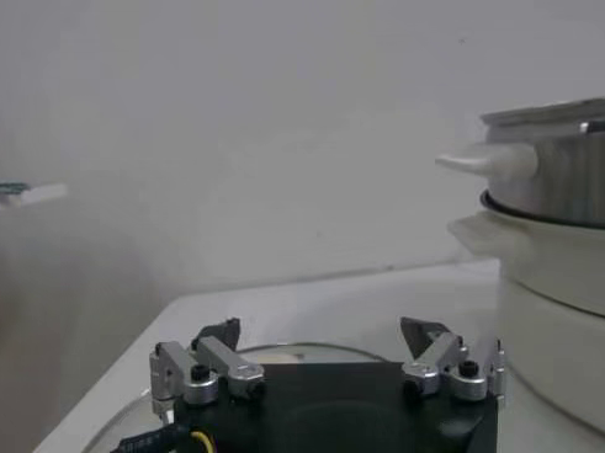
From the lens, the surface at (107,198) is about 643 millimetres away.
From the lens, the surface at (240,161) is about 621 millimetres away.
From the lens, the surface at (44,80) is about 604 millimetres away.
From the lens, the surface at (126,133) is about 618 millimetres away.
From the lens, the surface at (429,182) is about 616 millimetres away.
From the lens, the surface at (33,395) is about 734 millimetres away.
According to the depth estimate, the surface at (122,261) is 667 millimetres from the camera.
